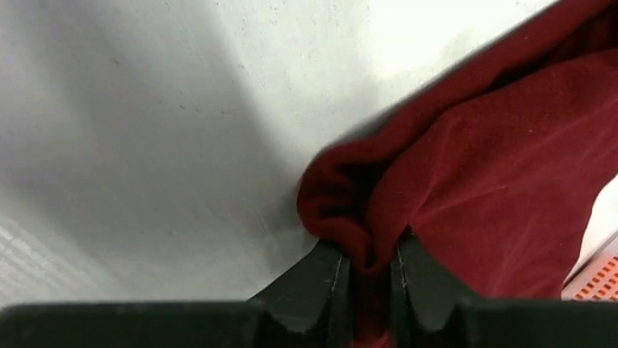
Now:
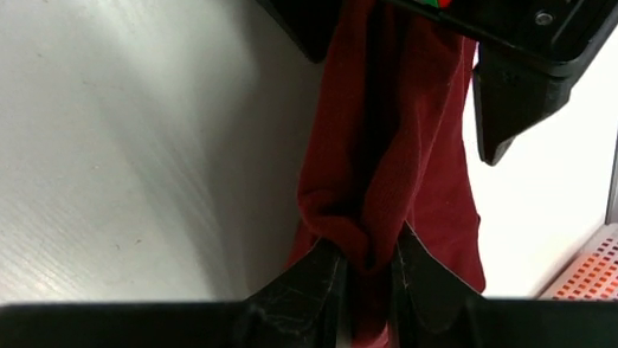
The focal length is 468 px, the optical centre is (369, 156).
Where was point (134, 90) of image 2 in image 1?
[250, 115]
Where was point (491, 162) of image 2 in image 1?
moved
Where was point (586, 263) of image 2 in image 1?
[606, 267]
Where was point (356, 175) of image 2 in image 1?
moved
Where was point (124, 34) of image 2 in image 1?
[257, 25]
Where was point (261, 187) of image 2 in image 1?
hidden
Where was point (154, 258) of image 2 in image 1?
hidden
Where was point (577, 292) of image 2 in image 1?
[596, 298]
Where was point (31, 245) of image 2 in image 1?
out of view
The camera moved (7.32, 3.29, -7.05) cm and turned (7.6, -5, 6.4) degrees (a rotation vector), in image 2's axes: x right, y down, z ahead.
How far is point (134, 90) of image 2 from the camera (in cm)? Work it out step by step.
Match in image 1: (250, 115)
Lens distortion: small
Corrected for the turn = (250, 115) rotated by (-7.6, 5, -6.4) degrees = (292, 188)
Shift in x = 292 - 134 = 158 px
Pixels from centre = 292 - 369 = -77 px
Depth = (focal length · move right - pixels from centre · move ahead) / shift = (468 · 7.32 - (-77) · (-7.05)) / 158 = (3425.76 - 542.85) / 158 = 2882.91 / 158 = 18.2 cm
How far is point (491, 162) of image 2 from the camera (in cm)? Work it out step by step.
Match in image 1: it moved, so can't triangulate
Depth ≈ 16.5 cm
